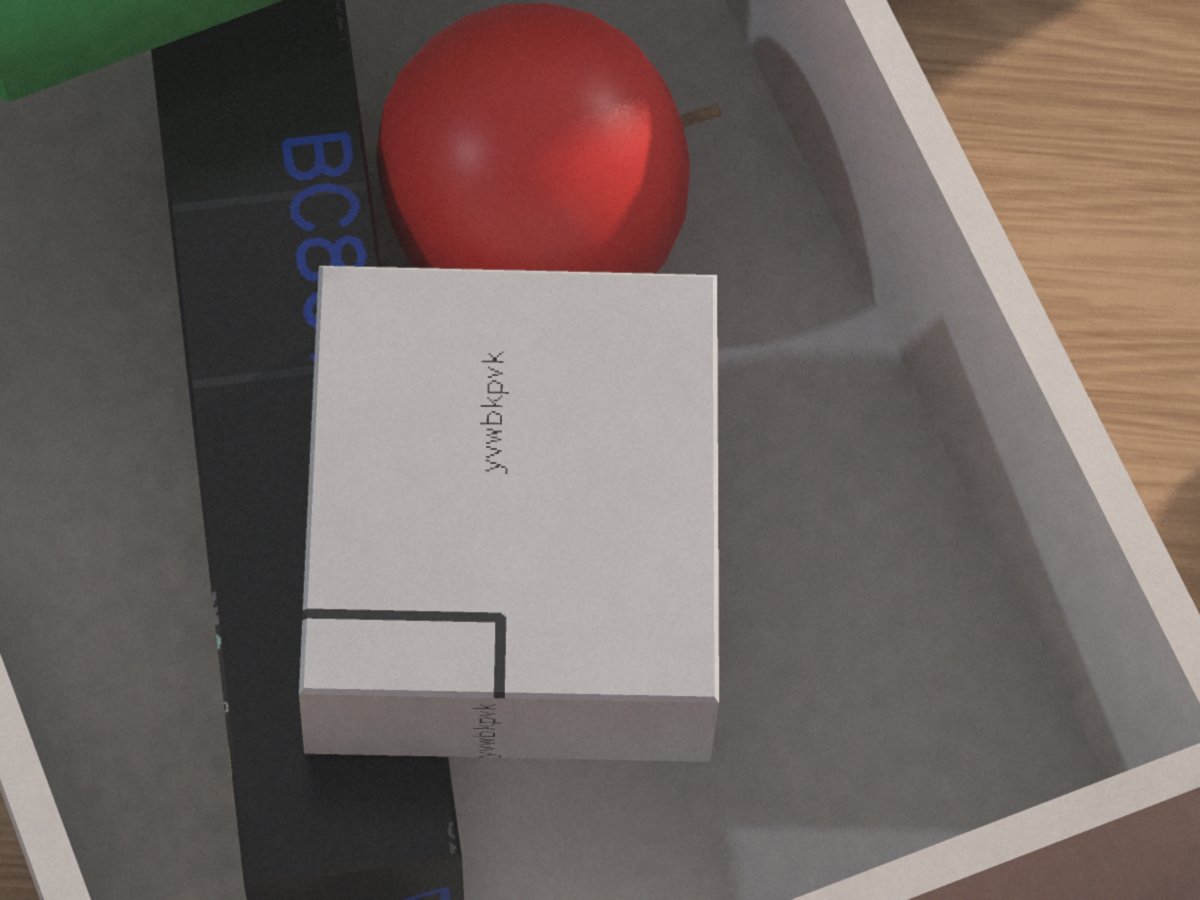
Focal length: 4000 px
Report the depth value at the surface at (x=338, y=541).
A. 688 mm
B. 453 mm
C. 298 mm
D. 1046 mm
A. 688 mm
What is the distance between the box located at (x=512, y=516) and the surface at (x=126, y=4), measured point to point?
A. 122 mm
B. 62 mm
A. 122 mm
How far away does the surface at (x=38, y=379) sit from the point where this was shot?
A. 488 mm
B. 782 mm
B. 782 mm
